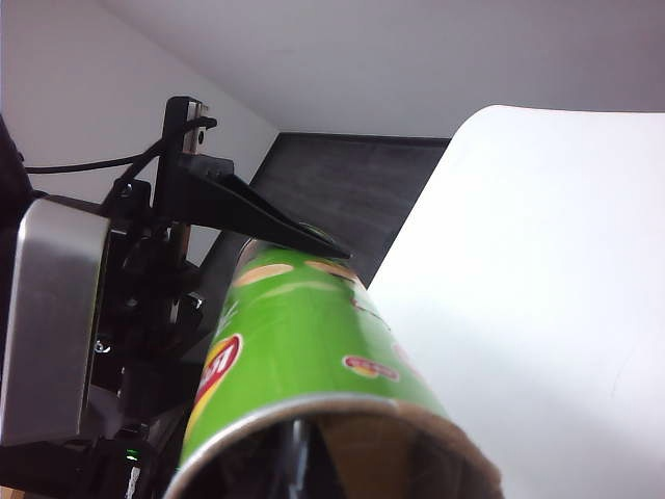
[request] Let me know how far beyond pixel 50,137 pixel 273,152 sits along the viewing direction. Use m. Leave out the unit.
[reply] 0.96
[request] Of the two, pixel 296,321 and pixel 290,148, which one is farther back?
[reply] pixel 290,148
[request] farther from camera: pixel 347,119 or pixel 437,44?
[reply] pixel 347,119
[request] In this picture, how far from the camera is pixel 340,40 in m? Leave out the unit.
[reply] 1.52
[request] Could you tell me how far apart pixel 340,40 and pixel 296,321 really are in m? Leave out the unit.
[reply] 1.55
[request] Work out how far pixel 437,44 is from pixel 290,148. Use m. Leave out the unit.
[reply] 2.18
